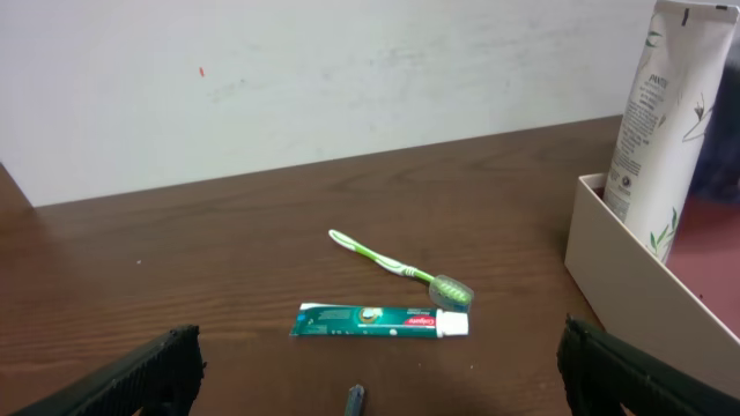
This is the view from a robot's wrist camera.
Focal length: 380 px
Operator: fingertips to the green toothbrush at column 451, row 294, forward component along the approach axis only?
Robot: 6.9 inches.
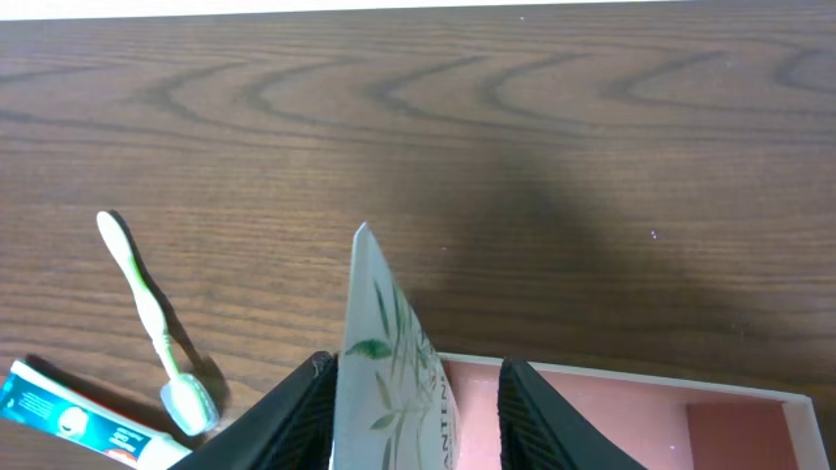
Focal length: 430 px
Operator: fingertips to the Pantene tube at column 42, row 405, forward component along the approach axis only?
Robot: 4.7 inches.
